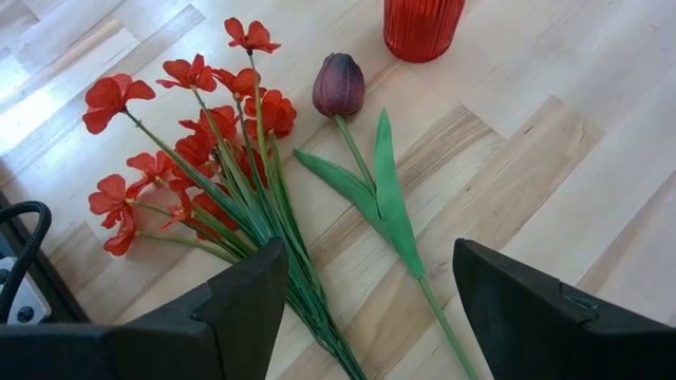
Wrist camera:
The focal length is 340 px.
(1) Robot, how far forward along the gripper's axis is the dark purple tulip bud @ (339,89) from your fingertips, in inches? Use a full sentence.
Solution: Only counting the approach direction, the dark purple tulip bud @ (339,89) is forward of the fingertip plane by 5.2 inches.
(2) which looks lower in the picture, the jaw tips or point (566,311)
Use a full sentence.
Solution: Point (566,311) is lower in the picture.
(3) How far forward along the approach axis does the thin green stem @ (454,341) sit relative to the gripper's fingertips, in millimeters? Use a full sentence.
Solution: The approach depth from the fingertips to the thin green stem @ (454,341) is about 61 millimeters.
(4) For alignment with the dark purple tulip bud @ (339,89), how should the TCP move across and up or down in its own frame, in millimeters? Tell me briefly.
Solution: Move the gripper 12 millimeters left and 43 millimeters up.
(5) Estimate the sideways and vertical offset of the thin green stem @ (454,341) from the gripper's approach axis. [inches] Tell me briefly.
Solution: Move 2.2 inches right and 3.7 inches down.
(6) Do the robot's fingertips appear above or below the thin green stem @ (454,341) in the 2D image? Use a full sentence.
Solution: In the 2D image, the robot's fingertips are above the thin green stem @ (454,341).
